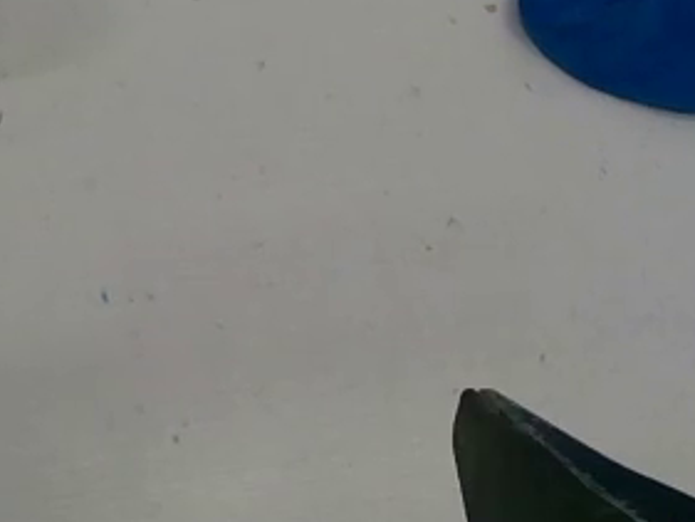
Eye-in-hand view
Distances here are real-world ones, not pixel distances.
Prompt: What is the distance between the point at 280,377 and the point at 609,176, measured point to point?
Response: approx. 0.194 metres

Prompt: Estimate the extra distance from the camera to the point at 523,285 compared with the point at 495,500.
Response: approx. 0.303 metres

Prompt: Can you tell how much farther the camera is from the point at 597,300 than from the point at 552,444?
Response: approx. 0.324 metres

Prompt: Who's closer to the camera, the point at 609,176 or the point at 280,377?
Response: the point at 280,377

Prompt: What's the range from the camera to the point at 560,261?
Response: approx. 0.448 metres

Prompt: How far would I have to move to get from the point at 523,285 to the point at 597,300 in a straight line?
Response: approx. 0.035 metres

